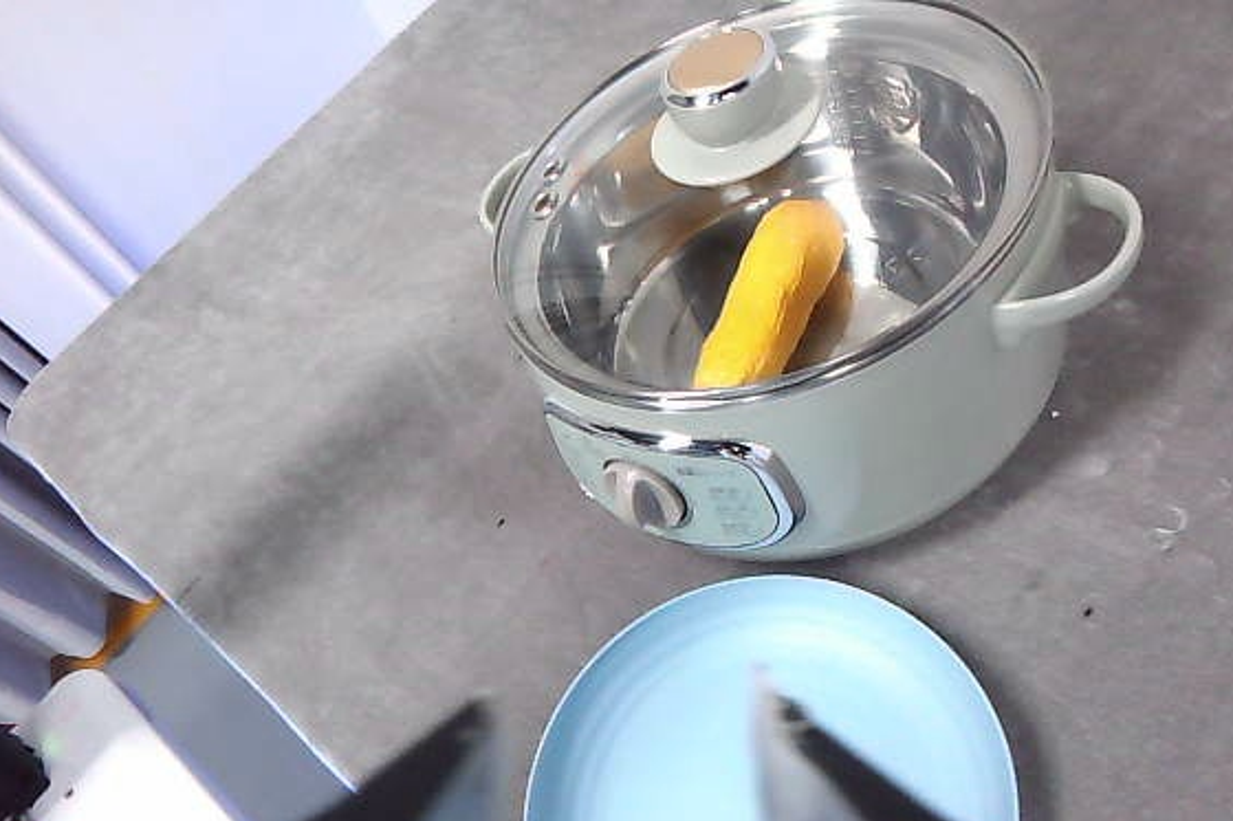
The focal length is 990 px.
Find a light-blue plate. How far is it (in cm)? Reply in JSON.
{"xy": [670, 771], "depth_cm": 43.7}
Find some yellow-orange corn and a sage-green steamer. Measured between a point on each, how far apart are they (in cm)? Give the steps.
Yellow-orange corn: at (773, 293), depth ≈ 45.7 cm
Sage-green steamer: at (879, 441), depth ≈ 38.4 cm
Gap in the image plane ≈ 8.0 cm
Depth gap = 45.7 - 38.4 = 7.3 cm
Total distance = sqrt(gap in the image plane^2 + depth gap^2) = sqrt(8.0^2 + 7.3^2) = 10.8 cm
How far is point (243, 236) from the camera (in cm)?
82.3
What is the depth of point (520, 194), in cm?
47.3
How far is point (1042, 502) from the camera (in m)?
0.446
